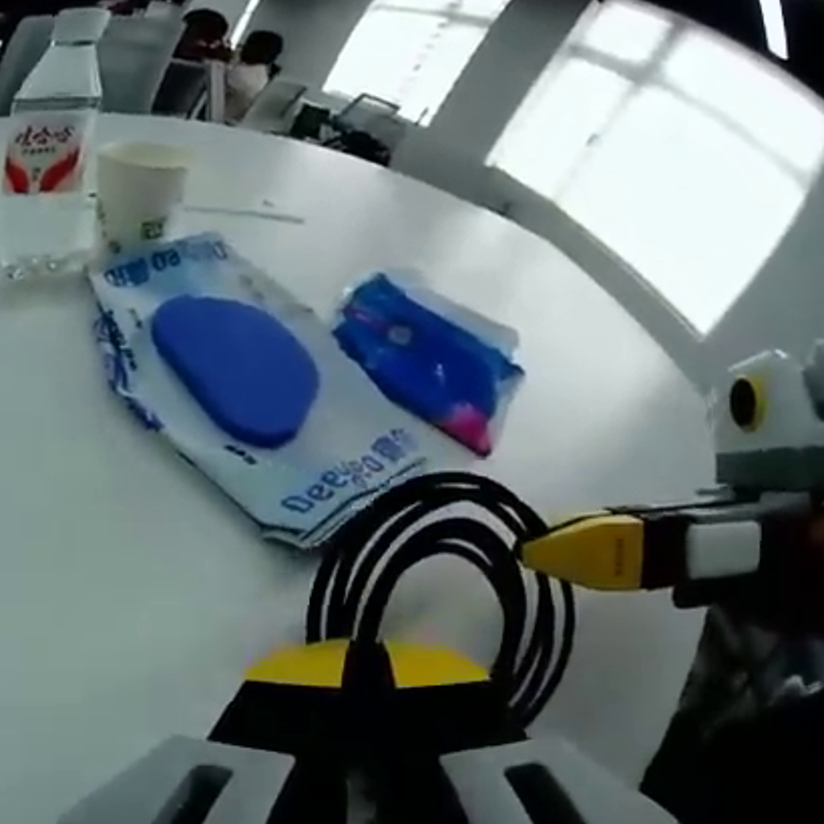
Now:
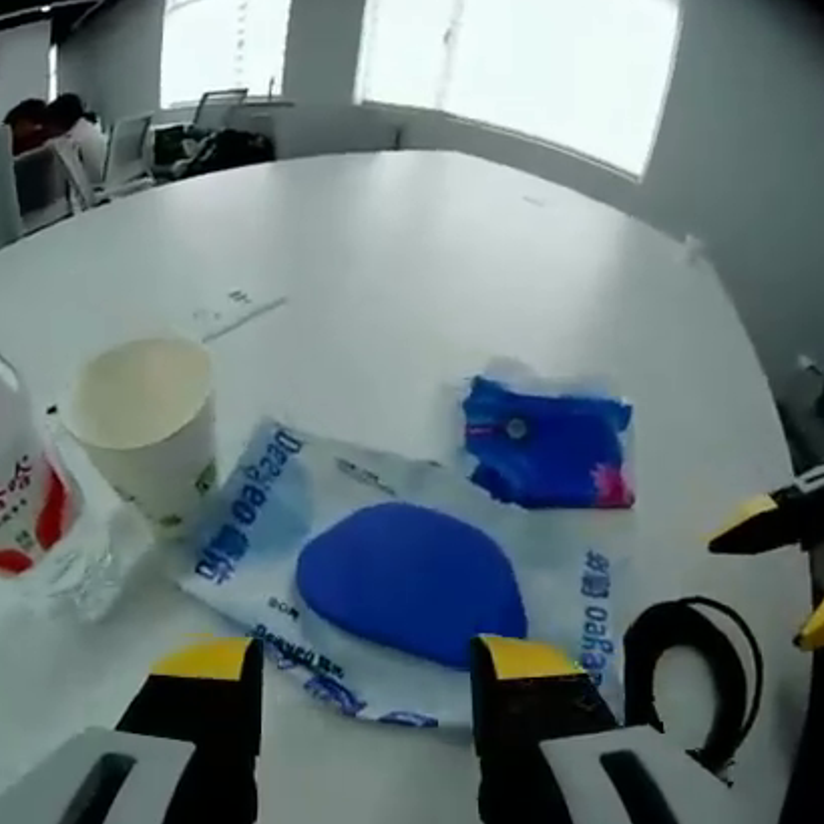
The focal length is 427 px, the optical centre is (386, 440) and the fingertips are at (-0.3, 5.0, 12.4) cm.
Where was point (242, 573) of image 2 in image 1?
[129, 291]
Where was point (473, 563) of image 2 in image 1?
[288, 371]
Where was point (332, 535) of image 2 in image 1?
[201, 301]
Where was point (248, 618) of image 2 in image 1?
[109, 308]
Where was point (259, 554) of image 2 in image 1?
[148, 288]
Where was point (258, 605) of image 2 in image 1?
[122, 307]
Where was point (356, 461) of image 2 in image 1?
[255, 281]
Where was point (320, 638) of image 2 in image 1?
[142, 344]
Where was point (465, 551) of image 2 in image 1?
[288, 361]
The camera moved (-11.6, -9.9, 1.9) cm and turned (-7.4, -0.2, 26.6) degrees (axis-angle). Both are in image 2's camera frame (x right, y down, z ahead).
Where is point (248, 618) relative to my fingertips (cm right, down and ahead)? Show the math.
Match in image 1: (109, 308)
Lens distortion: large, but it has little effect on this depth
With the camera's turn undone = (109, 308) rotated by (7.4, 0.2, -26.6) degrees = (60, 392)
Shift in y = 392 - 618 = -226 px
Pixels from centre = 392 - 440 = -48 px
Depth = (focal length × move down - pixels from centre × move ahead) / shift = (427 × (-9.9) - (-48) × 1.9) / (-226) = (-4227.3 - (-91.2)) / (-226) = -4136.1 / (-226) = 18.3 cm
Right of the camera ≈ -6.6 cm
Down from the camera ≈ 8.4 cm
From the fingertips = (right, down, depth) - fingertips = (-6.6, 8.4, 18.3) - (-0.3, 5.0, 12.4) = (-6.3, 3.4, 5.9) cm
Between the fingers? no
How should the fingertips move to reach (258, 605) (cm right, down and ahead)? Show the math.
Match in image 1: (122, 307)
Lens distortion: large, but it has little effect on this depth
With the camera's turn undone = (122, 307) rotated by (7.4, 0.2, -26.6) degrees = (71, 385)
Shift in y = 385 - 605 = -220 px
Pixels from centre = 385 - 440 = -55 px
Depth = (focal length × move down - pixels from centre × move ahead) / shift = (427 × (-9.9) - (-55) × 1.9) / (-220) = (-4227.3 - (-104.5)) / (-220) = -4122.8 / (-220) = 18.7 cm
Right of the camera ≈ -6.2 cm
Down from the camera ≈ 7.9 cm
From the fingertips = (right, down, depth) - fingertips = (-6.2, 7.9, 18.7) - (-0.3, 5.0, 12.4) = (-5.9, 2.9, 6.3) cm
Between the fingers? no
